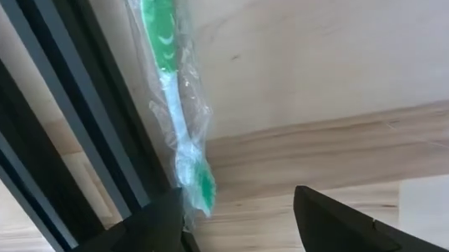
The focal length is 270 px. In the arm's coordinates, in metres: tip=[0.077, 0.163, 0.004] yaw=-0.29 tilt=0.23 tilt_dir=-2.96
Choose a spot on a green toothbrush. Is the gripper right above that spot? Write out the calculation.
Green toothbrush: pixel (194, 174)
Going straight down, the gripper lands at: (247, 172)
Error right in the picture ≈ -0.022 m
Error up in the picture ≈ 0.003 m
Picture right, in the arm's axes = (cos(yaw), sin(yaw)) = (cos(-0.29), sin(-0.29)) = (0.958, -0.286)
Picture up, in the arm's axes = (-sin(yaw), cos(yaw)) = (0.286, 0.958)
Move = error right × picture right + error up × picture up = -0.022 × (0.958, -0.286) + 0.003 × (0.286, 0.958) = (-0.020, 0.009) m
New position = tip + move = (0.077, 0.163) + (-0.020, 0.009) = (0.057, 0.172) m
Distance to move = √((-0.020)² + 0.009²) = 0.022 m
Lined up (within 0.02 m)? 0.022 ≥ 0.02, so no
